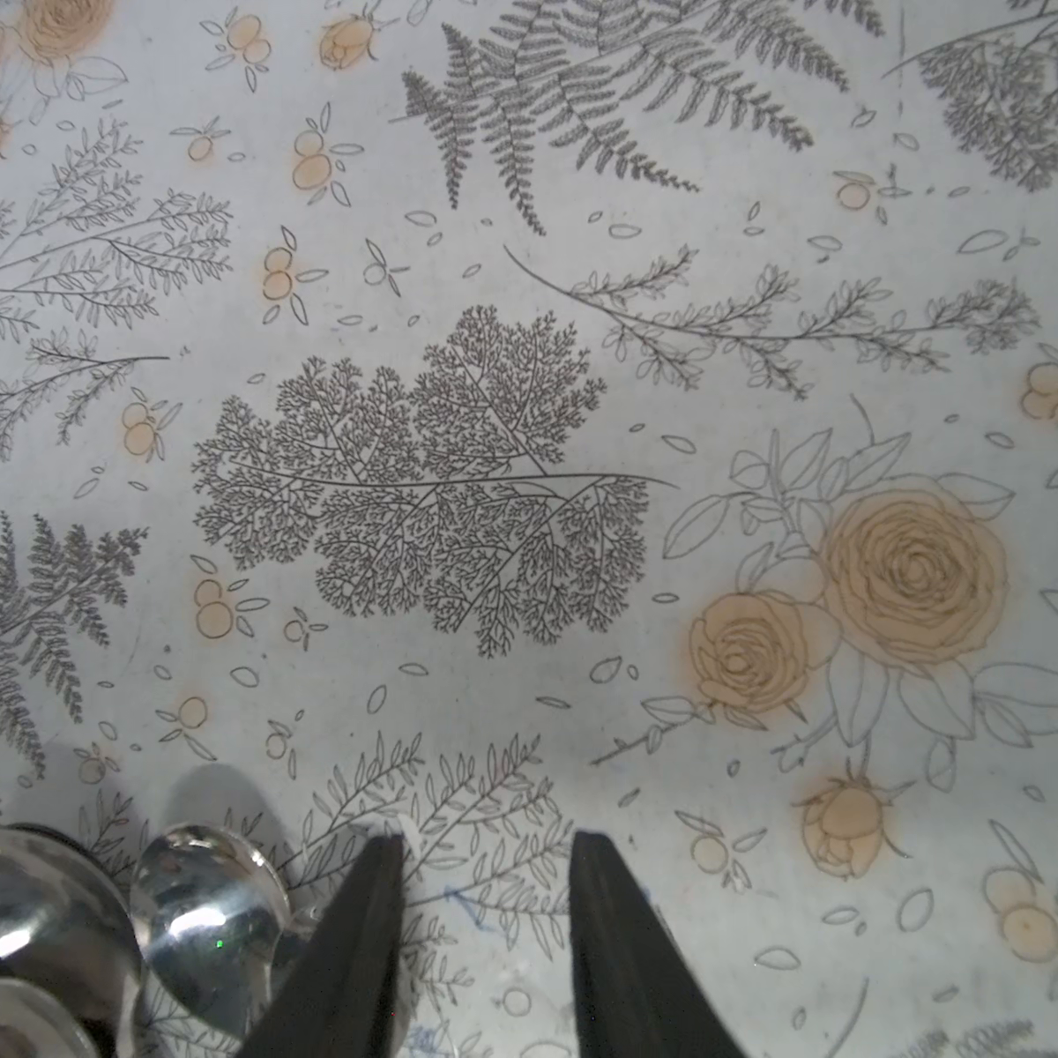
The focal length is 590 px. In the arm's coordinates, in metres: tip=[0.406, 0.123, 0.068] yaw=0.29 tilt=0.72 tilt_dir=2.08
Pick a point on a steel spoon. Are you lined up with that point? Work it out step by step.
Steel spoon: pixel (14, 1023)
Going straight down, the gripper lands at: (527, 804)
Gap right in the picture: about -0.124 m
Gap up in the picture: about -0.050 m
Picture right, in the arm's axes = (cos(yaw), sin(yaw)) = (cos(0.29), sin(0.29)) = (0.958, 0.286)
Picture up, in the arm's axes = (-sin(yaw), cos(yaw)) = (-0.286, 0.958)
Move = gap right * picture right + gap up * picture up = -0.124 * (0.958, 0.286) + (-0.050) * (-0.286, 0.958) = (-0.104, -0.083) m
New position = tip + move = (0.406, 0.123) + (-0.104, -0.083) = (0.302, 0.040) m
Length of the move = sqrt((-0.104)^2 + (-0.083)^2) = 0.133 m
Lined up (within 0.02 m)? 0.133 >= 0.02, so no
